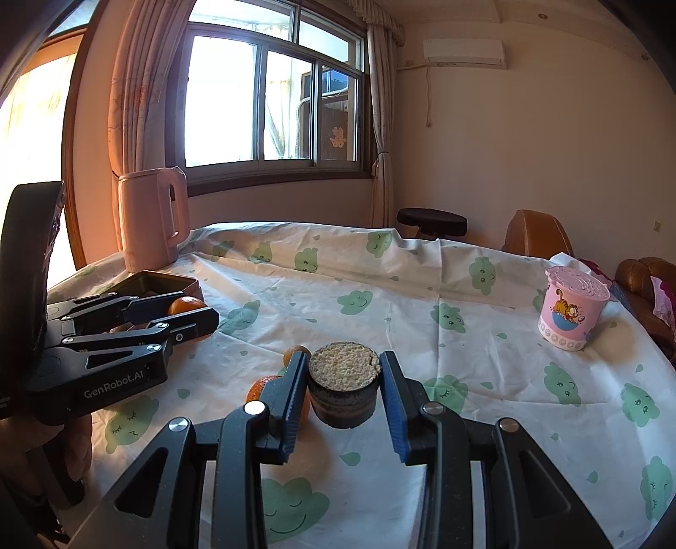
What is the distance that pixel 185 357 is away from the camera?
22.7 cm

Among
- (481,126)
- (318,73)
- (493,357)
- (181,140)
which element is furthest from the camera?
(481,126)

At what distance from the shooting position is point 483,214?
6.685 ft

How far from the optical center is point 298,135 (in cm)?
163.2

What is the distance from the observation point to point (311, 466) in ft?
0.47

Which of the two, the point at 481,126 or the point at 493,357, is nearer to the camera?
the point at 493,357

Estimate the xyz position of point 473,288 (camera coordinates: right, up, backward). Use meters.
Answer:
(0.194, 0.003, -0.345)

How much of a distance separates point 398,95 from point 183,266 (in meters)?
2.64

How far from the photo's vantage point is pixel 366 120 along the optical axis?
2003 mm

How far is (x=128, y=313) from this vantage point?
139mm

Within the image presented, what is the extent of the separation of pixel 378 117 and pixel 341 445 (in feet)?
7.94

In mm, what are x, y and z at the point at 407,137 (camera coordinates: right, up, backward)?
(660, 1506, -2175)

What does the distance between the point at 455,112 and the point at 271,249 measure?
93.84 inches

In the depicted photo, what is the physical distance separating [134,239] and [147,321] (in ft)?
1.30

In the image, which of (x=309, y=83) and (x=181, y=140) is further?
(x=309, y=83)

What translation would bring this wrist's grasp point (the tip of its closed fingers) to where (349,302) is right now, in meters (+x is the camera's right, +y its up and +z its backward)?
(0.010, 0.021, -0.212)

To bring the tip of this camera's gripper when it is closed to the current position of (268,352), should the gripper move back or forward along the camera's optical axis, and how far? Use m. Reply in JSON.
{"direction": "forward", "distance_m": 0.118}

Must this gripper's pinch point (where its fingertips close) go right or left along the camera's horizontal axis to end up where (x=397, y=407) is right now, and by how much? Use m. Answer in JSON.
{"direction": "right", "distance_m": 0.018}

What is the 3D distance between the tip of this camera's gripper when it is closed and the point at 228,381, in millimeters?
136

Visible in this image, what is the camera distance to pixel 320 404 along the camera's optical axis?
4.14 inches

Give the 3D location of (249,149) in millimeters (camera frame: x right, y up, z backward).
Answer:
(-564, 870, -1353)

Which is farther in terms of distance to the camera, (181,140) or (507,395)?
(181,140)

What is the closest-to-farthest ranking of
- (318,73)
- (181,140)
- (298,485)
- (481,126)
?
(298,485) → (181,140) → (318,73) → (481,126)

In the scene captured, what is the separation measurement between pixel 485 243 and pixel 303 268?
2231 mm

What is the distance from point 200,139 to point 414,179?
6.406 ft

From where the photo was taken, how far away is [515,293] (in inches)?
12.91

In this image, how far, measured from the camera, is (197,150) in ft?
3.56
